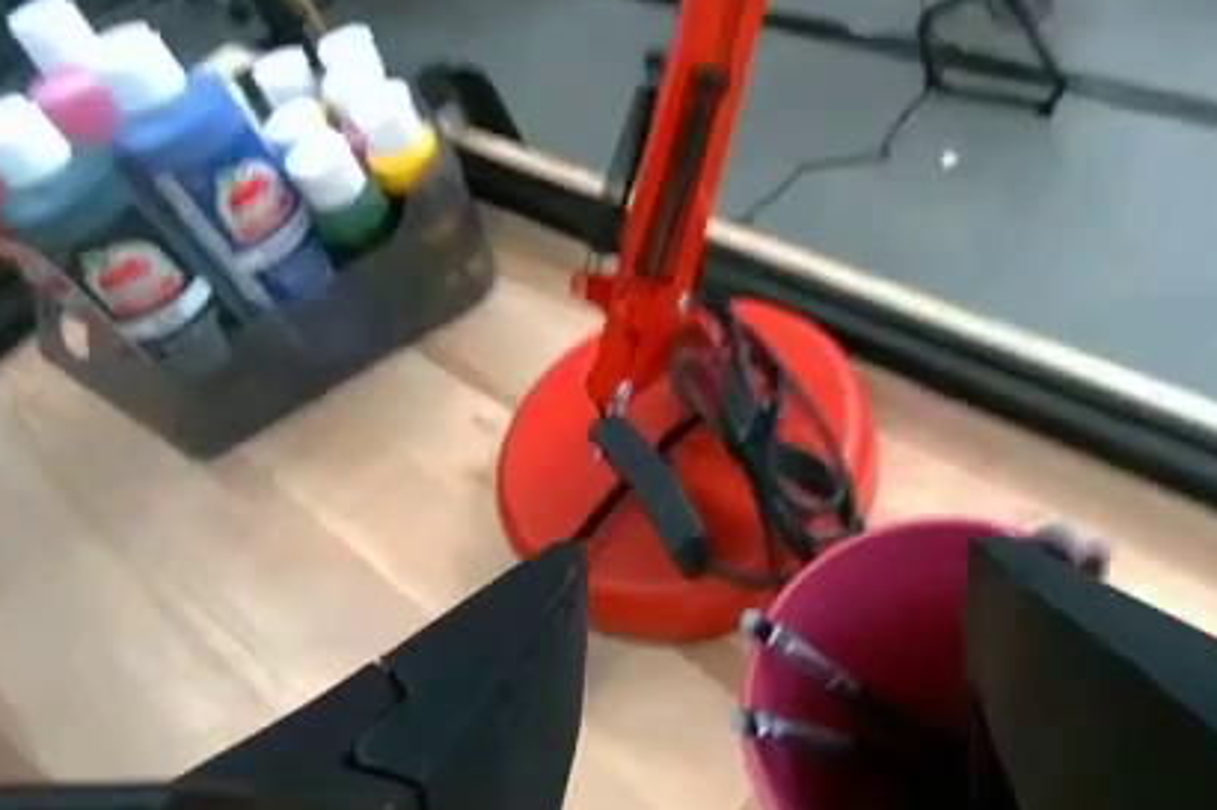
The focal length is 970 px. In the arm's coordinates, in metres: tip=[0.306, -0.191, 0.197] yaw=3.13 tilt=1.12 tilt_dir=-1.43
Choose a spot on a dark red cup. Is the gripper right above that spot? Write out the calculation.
Dark red cup: pixel (924, 761)
Going straight down, the gripper lands: below the image
Offset right in the image ~ 0.003 m
Offset up in the image ~ 0.030 m
Image right, in the arm's axes = (cos(yaw), sin(yaw)) = (cos(3.13), sin(3.13)) = (-1.000, 0.012)
Image up, in the arm's axes = (-sin(yaw), cos(yaw)) = (-0.012, -1.000)
Move = offset right * image right + offset up * image up = 0.003 * (-1.000, 0.012) + 0.030 * (-0.012, -1.000) = (-0.003, -0.030) m
Target = tip + move = (0.306, -0.191) + (-0.003, -0.030) = (0.303, -0.221) m
Length of the move = sqrt((-0.003)**2 + (-0.030)**2) = 0.030 m
Lined up (within 0.02 m)? 0.030 >= 0.02, so no
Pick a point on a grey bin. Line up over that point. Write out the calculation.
Grey bin: pixel (298, 345)
Going straight down, the gripper lands: below the image
Offset right in the image ~ -0.252 m
Offset up in the image ~ 0.257 m
Image right, in the arm's axes = (cos(yaw), sin(yaw)) = (cos(3.13), sin(3.13)) = (-1.000, 0.012)
Image up, in the arm's axes = (-sin(yaw), cos(yaw)) = (-0.012, -1.000)
Move = offset right * image right + offset up * image up = -0.252 * (-1.000, 0.012) + 0.257 * (-0.012, -1.000) = (0.249, -0.260) m
Target = tip + move = (0.306, -0.191) + (0.249, -0.260) = (0.555, -0.451) m
Length of the move = sqrt(0.249**2 + (-0.260)**2) = 0.360 m
Lined up before the move (within 0.02 m)? 0.360 >= 0.02, so no
